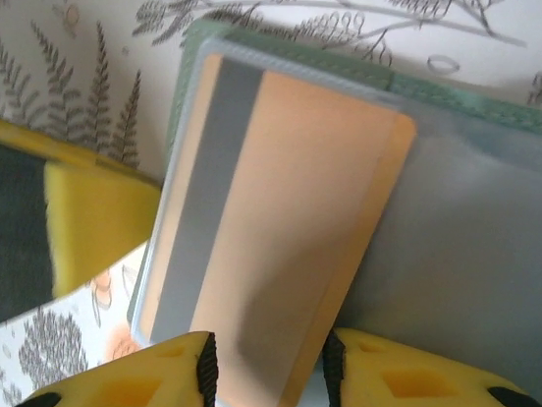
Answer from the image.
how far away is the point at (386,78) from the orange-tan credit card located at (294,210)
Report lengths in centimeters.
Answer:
3.6 centimeters
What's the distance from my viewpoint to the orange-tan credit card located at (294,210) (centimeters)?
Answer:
8.7 centimeters
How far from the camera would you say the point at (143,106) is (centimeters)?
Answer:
12.8 centimeters
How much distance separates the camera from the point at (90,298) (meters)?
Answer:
0.153 meters
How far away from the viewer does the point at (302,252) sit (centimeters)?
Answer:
8.7 centimeters
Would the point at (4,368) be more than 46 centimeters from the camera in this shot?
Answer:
No
